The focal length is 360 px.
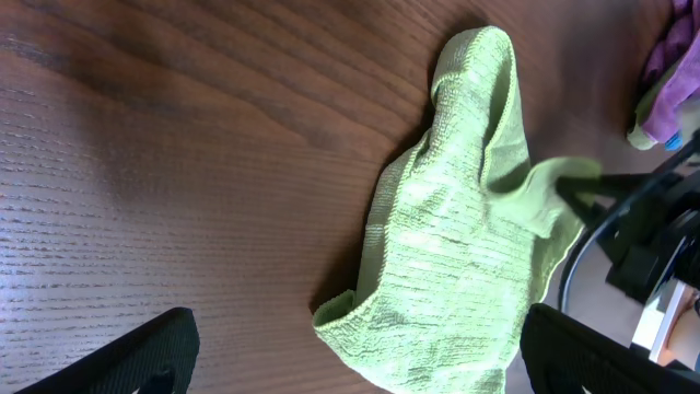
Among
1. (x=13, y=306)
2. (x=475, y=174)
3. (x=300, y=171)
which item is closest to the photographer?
(x=13, y=306)

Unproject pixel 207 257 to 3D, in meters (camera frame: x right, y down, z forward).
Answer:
(-0.072, 0.030, 0.176)

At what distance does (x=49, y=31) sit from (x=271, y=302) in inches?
6.13

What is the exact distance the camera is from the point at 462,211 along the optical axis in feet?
0.899

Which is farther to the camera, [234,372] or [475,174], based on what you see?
[475,174]

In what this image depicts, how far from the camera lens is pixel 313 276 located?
217mm

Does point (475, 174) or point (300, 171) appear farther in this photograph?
point (475, 174)

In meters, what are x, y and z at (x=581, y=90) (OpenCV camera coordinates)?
(0.227, -0.107, 0.350)

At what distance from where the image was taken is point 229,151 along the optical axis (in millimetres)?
168

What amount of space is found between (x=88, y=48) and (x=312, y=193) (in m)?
0.116

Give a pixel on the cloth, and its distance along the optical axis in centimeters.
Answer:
(459, 252), 28.8 centimeters

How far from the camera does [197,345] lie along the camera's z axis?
3.94 inches

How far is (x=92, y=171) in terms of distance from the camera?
5.49 inches

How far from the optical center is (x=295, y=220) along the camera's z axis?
19.9 centimetres

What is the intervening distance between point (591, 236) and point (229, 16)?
291 mm

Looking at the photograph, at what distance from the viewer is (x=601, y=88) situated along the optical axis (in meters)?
0.374

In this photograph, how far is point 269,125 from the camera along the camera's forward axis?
176mm

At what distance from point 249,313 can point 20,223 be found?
0.359ft
